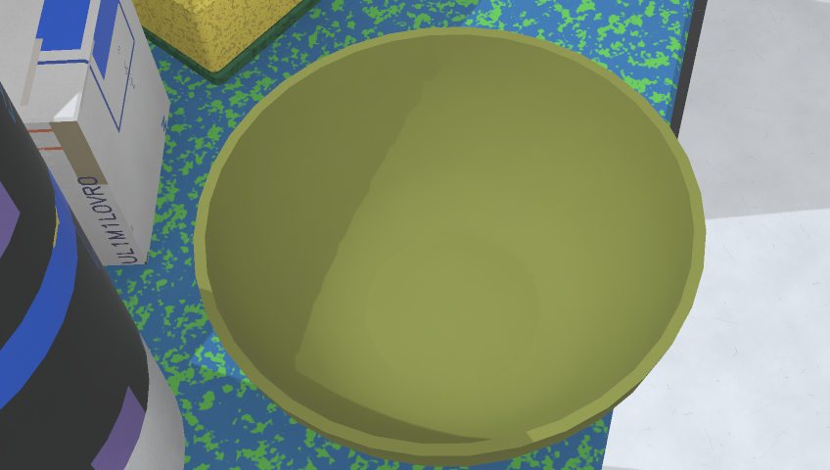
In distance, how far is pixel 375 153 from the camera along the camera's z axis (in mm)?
346

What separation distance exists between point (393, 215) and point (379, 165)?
16 millimetres

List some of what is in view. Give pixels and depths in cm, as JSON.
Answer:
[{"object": "bowl", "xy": [449, 245], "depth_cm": 34.7}]

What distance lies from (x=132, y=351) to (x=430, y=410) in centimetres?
8.6

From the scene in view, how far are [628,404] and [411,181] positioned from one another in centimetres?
69.9

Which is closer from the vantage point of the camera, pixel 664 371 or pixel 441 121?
pixel 441 121

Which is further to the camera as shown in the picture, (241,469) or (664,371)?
(664,371)

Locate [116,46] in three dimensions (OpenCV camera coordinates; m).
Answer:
(-0.086, -0.054, 0.331)

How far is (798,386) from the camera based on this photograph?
100.3 cm

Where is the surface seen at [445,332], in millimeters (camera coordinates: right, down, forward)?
(9, 28, 331)

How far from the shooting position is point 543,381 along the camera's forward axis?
12.53 inches

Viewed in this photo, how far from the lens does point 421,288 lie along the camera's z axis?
1.113ft

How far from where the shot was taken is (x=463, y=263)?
0.343 metres

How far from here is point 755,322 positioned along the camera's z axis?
3.410 feet

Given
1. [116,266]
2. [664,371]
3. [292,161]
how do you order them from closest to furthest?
[292,161]
[116,266]
[664,371]

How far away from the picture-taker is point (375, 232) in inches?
13.73

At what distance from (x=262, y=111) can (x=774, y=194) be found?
88.8 centimetres

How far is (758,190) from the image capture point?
1.117 m
